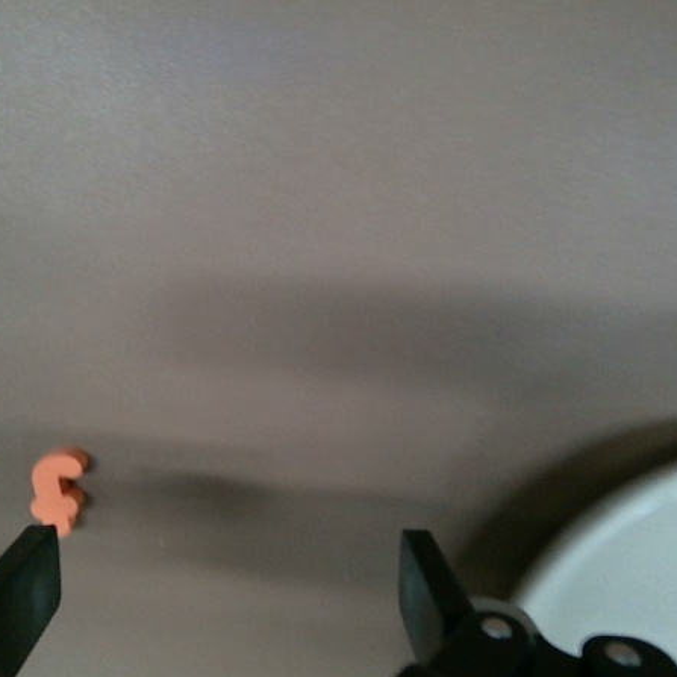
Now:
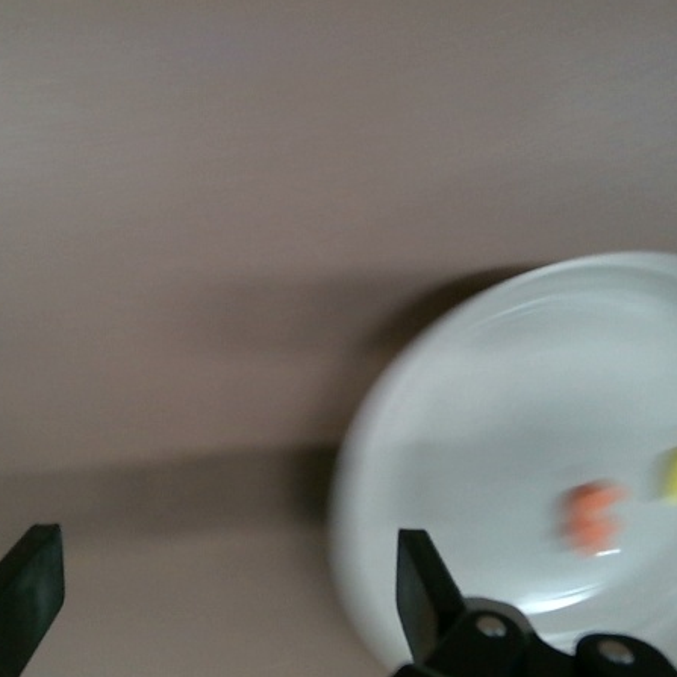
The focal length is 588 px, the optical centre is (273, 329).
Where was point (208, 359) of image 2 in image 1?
[375, 462]
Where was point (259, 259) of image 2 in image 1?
[458, 365]
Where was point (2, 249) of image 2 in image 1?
[177, 304]
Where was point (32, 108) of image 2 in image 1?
[246, 157]
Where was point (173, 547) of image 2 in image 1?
[289, 651]
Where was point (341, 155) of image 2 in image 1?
[577, 267]
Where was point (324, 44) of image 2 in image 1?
[589, 142]
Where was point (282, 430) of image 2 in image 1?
hidden
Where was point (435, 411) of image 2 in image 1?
[615, 563]
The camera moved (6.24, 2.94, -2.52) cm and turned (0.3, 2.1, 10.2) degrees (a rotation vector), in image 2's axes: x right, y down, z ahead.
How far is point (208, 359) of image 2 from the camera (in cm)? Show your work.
Same point in image 1: (375, 462)
Lens distortion: small
With the camera's turn undone = (375, 462) rotated by (-0.3, -2.1, -10.2) degrees = (375, 446)
Shift in x = 375 - 208 = 167 px
Pixels from centre = 375 - 273 = 102 px
Depth = (focal length * move right - pixels from centre * move ahead) / shift = (588 * 6.24 - 102 * (-2.52)) / 167 = (3669.12 - (-257.04)) / 167 = 3926.16 / 167 = 23.5 cm
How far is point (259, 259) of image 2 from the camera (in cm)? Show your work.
Same point in image 1: (458, 365)
Lens distortion: small
With the camera's turn undone = (458, 365) rotated by (-0.3, -2.1, -10.2) degrees = (438, 337)
Shift in x = 438 - 259 = 179 px
Pixels from centre = 438 - 273 = 165 px
Depth = (focal length * move right - pixels from centre * move ahead) / shift = (588 * 6.24 - 165 * (-2.52)) / 179 = (3669.12 - (-415.8)) / 179 = 4084.92 / 179 = 22.8 cm
